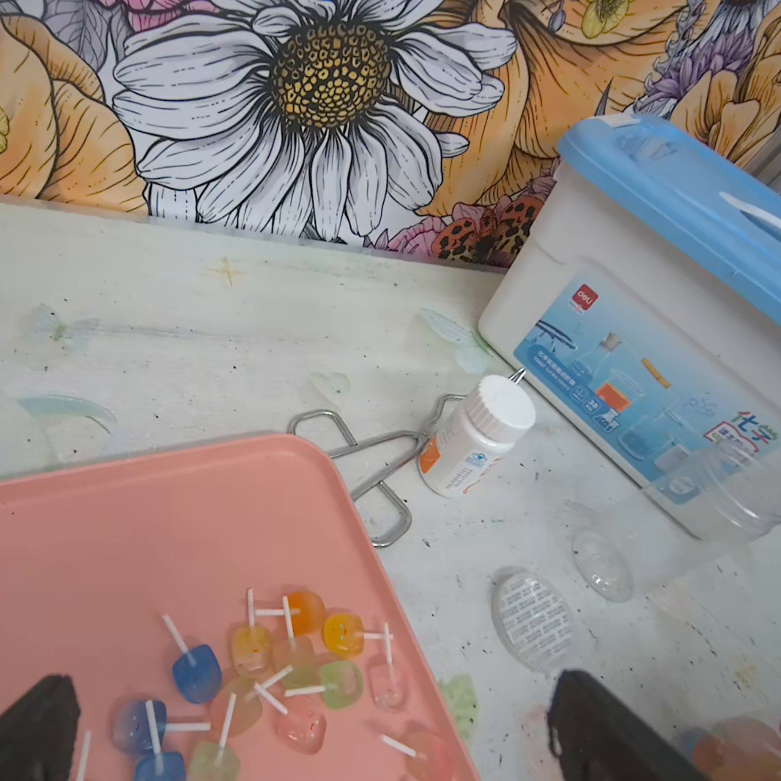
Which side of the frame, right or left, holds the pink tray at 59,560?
left
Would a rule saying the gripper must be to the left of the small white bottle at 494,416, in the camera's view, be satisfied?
yes
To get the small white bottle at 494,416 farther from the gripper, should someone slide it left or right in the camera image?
right
